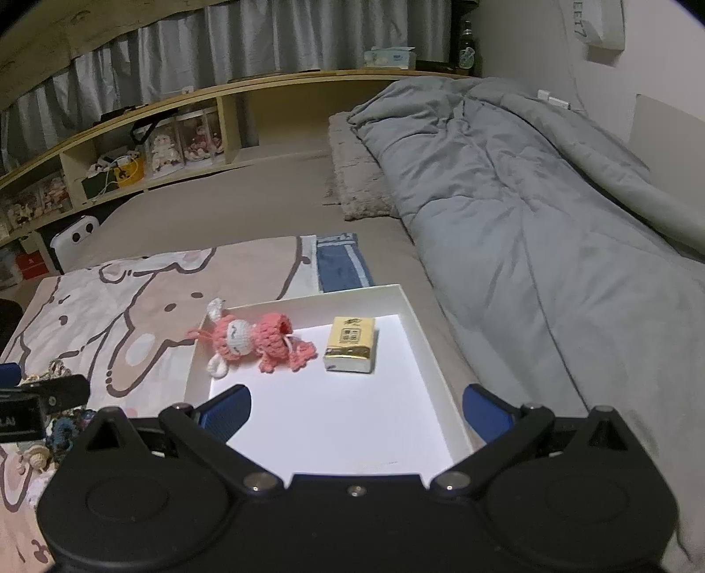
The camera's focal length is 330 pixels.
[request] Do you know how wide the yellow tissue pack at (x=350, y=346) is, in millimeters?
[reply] 57 millimeters
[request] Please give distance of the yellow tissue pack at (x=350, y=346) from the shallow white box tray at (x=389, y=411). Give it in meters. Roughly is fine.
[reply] 0.09 meters
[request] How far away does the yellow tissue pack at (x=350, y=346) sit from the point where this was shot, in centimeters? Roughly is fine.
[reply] 37 centimeters
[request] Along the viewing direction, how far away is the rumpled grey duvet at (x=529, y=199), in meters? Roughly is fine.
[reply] 0.45 meters
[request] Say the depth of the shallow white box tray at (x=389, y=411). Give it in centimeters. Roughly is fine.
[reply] 33 centimeters
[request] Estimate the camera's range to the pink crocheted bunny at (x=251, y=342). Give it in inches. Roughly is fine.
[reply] 15 inches
